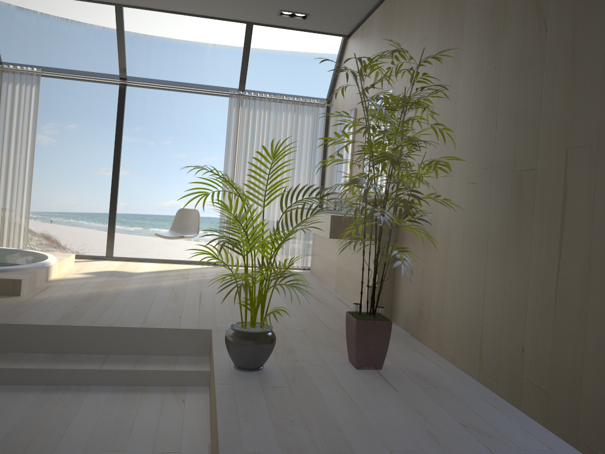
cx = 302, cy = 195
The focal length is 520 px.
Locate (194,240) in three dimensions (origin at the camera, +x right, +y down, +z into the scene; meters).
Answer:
(-3.38, 1.41, 16.33)

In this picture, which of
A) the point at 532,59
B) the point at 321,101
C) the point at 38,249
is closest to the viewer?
the point at 532,59

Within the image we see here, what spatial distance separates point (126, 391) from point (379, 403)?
1.46 meters

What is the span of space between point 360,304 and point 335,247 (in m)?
2.43

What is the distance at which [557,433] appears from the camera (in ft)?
6.92

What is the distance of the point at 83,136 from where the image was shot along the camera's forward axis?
1529cm

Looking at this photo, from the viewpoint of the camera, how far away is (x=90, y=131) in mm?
15377

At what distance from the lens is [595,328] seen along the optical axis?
195cm

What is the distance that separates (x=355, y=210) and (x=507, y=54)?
1113 millimetres

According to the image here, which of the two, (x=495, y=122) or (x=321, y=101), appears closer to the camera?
(x=495, y=122)

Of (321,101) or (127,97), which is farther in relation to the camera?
(127,97)

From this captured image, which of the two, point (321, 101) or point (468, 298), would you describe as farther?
point (321, 101)

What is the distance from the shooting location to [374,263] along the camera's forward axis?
2.83 metres

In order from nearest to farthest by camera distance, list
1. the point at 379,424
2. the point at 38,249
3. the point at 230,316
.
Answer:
the point at 379,424, the point at 230,316, the point at 38,249

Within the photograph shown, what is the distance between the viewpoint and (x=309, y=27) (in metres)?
5.72

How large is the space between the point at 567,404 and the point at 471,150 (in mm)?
1408

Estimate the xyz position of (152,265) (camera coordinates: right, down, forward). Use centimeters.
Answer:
(-171, 79, 595)

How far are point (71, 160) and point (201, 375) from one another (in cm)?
1372

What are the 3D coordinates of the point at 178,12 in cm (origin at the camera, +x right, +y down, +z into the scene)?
(-131, -194, 554)

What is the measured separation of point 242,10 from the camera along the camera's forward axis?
5366 millimetres

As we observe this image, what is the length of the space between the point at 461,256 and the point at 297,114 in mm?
3774

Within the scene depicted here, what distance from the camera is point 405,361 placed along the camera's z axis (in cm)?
297

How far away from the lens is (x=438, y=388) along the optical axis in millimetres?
2558
